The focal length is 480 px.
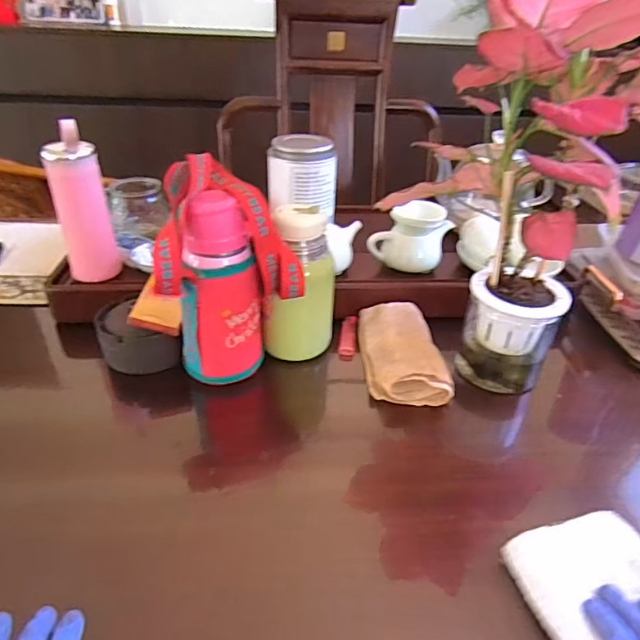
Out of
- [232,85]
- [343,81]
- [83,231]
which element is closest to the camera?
[83,231]

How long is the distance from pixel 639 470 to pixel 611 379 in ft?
6.86

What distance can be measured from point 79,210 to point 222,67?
168.3 cm

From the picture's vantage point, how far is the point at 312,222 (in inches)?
21.43

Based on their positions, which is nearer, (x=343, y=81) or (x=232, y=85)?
(x=343, y=81)

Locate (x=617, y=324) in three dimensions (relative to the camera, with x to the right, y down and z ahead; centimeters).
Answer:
(41.2, 0.6, 66.6)

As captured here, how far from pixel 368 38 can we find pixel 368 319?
916 millimetres

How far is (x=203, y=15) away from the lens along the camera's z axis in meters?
2.12

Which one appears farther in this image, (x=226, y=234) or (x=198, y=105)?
(x=198, y=105)

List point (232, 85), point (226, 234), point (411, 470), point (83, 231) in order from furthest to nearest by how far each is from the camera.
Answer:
point (232, 85) > point (411, 470) > point (83, 231) > point (226, 234)

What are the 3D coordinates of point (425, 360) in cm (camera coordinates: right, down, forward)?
(12.5, 4.8, 57.1)

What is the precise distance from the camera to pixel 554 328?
0.55 meters

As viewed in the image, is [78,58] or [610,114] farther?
[78,58]

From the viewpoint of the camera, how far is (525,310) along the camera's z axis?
0.53m

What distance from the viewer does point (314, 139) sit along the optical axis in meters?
0.73

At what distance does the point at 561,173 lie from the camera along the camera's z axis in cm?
36.5

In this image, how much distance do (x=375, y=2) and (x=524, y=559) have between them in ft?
4.10

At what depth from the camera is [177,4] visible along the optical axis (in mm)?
2100

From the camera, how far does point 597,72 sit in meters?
0.49

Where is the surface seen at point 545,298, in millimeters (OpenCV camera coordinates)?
(250, -24, 534)

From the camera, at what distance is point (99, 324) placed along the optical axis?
0.57m

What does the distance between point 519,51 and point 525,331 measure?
11.22 inches

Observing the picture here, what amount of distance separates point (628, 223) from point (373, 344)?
0.41 meters
